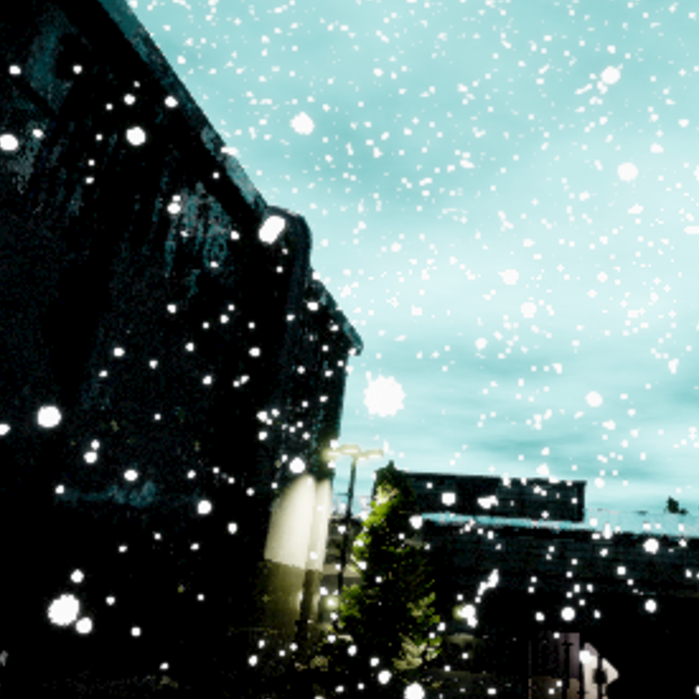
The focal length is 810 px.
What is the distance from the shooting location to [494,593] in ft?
124

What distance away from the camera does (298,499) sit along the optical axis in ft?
116

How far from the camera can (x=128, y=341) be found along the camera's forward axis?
70.6 ft

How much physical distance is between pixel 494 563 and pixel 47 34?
2958cm

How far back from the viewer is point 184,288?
24517mm

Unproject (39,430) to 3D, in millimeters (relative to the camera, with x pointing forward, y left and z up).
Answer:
(18358, 6433, -1539)

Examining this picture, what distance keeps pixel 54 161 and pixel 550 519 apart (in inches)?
1213

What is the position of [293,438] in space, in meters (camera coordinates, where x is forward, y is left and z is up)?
(34.30, 2.08, -3.34)

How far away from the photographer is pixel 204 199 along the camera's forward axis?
25.1 meters

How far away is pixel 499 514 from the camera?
41.6m

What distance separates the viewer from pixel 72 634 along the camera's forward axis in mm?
20146

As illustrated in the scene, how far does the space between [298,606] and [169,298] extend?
57.4 feet

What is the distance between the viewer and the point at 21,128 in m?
17.2

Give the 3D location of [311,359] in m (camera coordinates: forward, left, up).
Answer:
(36.06, 1.47, -0.16)

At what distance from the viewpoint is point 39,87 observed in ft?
57.0
